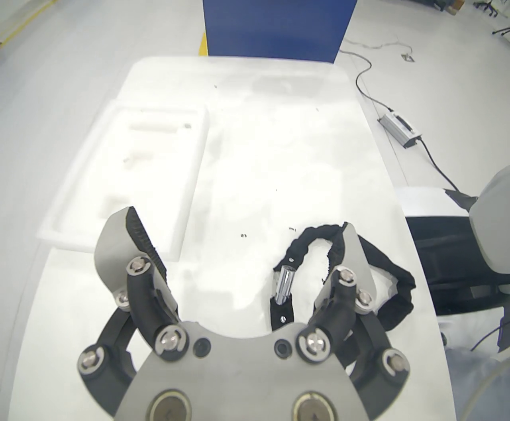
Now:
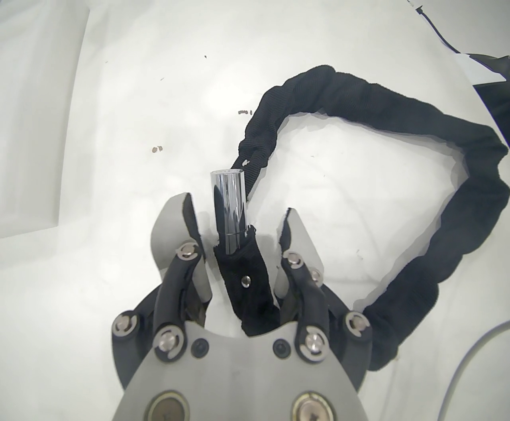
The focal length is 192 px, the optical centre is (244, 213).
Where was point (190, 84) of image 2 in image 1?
[266, 204]
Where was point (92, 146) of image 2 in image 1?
[206, 221]
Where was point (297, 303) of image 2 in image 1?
on the gripper
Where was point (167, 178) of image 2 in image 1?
[246, 253]
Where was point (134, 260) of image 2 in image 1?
[221, 294]
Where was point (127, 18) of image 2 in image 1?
[234, 146]
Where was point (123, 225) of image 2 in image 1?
[218, 273]
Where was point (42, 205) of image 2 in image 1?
[175, 249]
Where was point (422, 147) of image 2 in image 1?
[376, 272]
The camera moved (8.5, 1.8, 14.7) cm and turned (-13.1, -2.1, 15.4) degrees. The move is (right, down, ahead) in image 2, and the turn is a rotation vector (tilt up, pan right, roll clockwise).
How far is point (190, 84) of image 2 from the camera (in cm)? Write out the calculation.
In image 1: (266, 204)
Lens distortion: small
Without the rotation = (266, 204) rotated by (13.1, 2.1, -15.4) degrees = (265, 152)
Shift in x = 265 − 190 = 75 px
Pixels from centre = 265 − 244 = 21 px
Depth = (focal length × move right − pixels from centre × move ahead) / shift = (192 × 8.5 − 21 × 14.7) / 75 = (1632 − 308.7) / 75 = 1323.3 / 75 = 17.6 cm
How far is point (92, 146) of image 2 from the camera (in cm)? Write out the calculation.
In image 1: (206, 221)
Lens distortion: too large to triangulate
Estimated depth ≈ 17.0 cm
